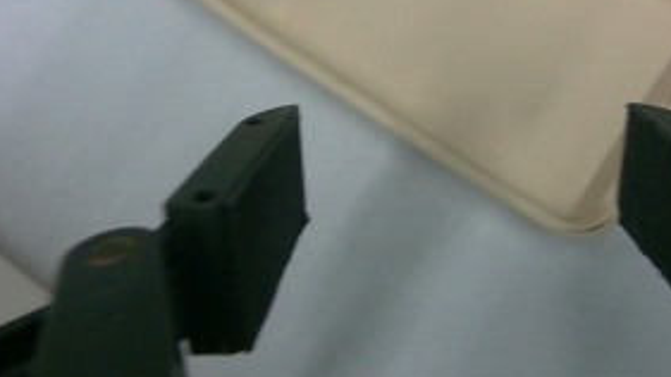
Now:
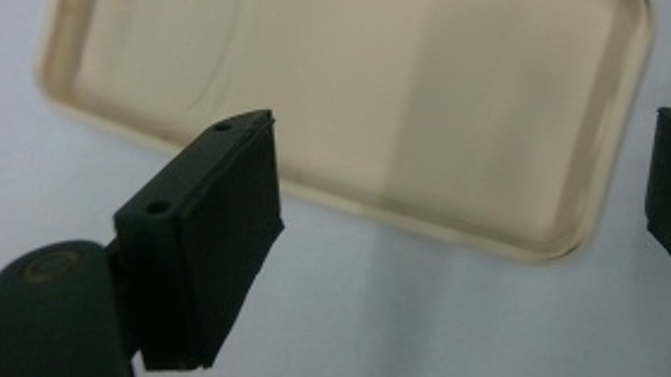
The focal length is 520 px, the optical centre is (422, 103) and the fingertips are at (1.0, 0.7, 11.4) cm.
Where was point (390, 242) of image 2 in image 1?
[409, 163]
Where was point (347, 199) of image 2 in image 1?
[378, 105]
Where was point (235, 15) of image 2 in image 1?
out of view
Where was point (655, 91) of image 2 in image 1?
out of view
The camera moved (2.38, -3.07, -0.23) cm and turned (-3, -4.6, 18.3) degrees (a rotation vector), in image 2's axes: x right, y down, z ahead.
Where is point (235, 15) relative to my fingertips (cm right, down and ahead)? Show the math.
Same point in image 1: out of view, so can't triangulate
Depth ≈ 15.8 cm
Right of the camera = (x - centre x) · depth / focal length = (235 - 422) · 15.8 / 520 = -5.7 cm
Down from the camera = (y - centre y) · depth / focal length = (15 - 103) · 15.8 / 520 = -2.7 cm
Offset = (right, down, depth) - fingertips = (-5.7, -2.7, 15.8) - (1.0, 0.7, 11.4) = (-6.7, -3.4, 4.4) cm
Between the fingers? no
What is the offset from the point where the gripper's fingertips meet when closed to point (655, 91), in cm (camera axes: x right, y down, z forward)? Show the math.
Same point in image 1: out of view, so can't triangulate
Depth ≈ 14.4 cm
Right of the camera = (x - centre x) · depth / focal length = (655 - 422) · 14.4 / 520 = 6.5 cm
Down from the camera = (y - centre y) · depth / focal length = (91 - 103) · 14.4 / 520 = -0.3 cm
Offset = (right, down, depth) - fingertips = (6.5, -0.3, 14.4) - (1.0, 0.7, 11.4) = (5.5, -1.0, 3.0) cm
Between the fingers? no
